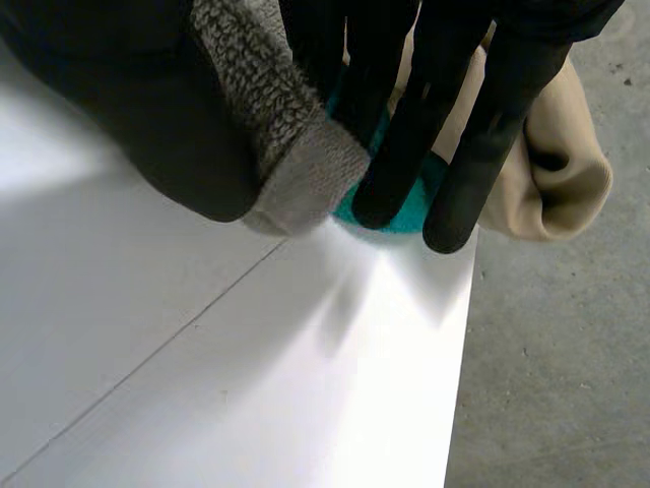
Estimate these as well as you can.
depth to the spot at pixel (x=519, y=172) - 18 cm.
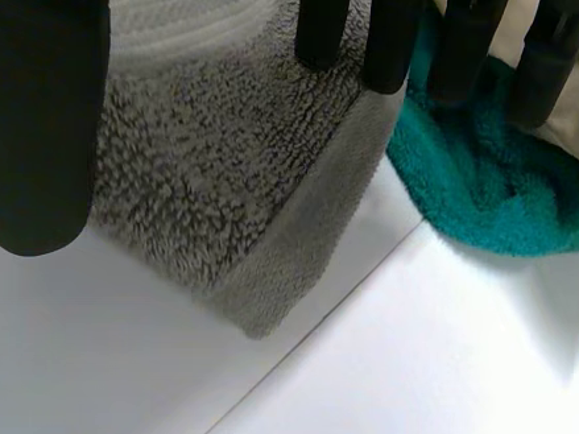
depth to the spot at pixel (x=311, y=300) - 15 cm.
